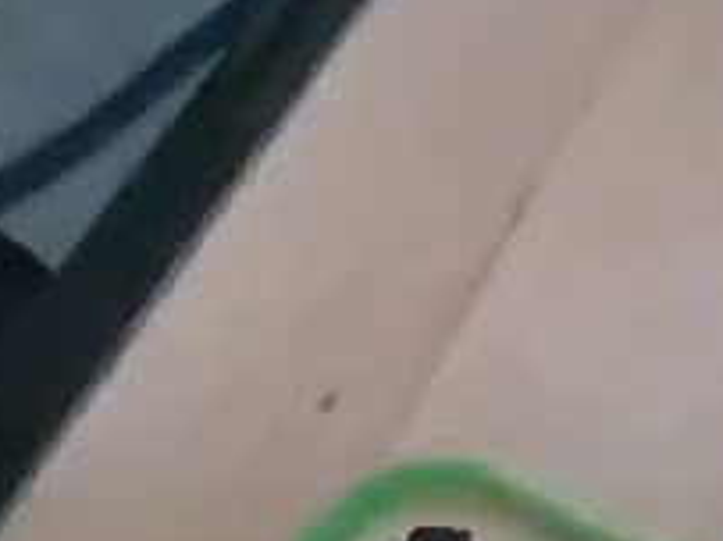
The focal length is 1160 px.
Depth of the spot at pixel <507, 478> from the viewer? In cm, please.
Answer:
14.8 cm
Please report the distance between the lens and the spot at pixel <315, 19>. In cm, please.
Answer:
22.2 cm
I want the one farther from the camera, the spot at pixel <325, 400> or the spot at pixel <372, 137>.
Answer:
the spot at pixel <372, 137>
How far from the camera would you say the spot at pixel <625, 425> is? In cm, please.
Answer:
14.7 cm
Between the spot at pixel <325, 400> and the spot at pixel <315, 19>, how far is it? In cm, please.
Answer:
8.5 cm
